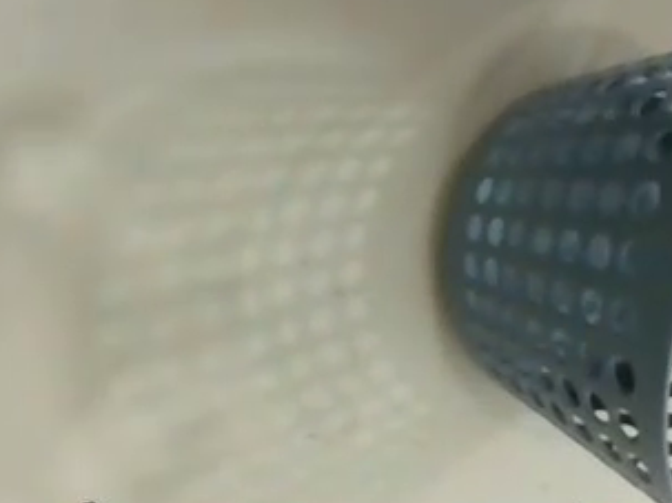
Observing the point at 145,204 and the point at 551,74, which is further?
the point at 551,74

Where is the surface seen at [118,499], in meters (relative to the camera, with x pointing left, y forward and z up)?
(0.114, 0.394, -0.128)

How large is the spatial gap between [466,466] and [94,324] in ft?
0.808

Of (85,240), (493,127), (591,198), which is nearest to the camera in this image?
(591,198)

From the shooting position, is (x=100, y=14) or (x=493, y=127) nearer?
(x=100, y=14)

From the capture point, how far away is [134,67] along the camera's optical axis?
0.368 m

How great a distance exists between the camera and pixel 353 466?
0.449m

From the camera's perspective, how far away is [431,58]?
433 mm

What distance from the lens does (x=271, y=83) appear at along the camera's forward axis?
1.304ft

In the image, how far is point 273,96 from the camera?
1.311 ft

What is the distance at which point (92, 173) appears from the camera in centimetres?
36.7

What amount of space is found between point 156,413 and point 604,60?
0.344 meters

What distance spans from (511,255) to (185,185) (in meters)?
0.160

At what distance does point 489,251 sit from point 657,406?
0.138m

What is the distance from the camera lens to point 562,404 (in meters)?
0.352

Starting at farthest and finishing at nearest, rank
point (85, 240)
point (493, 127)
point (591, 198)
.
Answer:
1. point (493, 127)
2. point (85, 240)
3. point (591, 198)

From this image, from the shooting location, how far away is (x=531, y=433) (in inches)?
19.74

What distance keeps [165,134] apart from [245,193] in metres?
0.051

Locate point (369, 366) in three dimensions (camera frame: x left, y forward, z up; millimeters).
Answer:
(-18, 443, -64)

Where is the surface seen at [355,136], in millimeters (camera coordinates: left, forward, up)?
(-10, 421, 61)

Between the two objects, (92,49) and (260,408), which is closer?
(92,49)

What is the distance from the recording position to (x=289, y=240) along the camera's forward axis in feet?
1.357

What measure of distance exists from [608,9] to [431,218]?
0.186 m
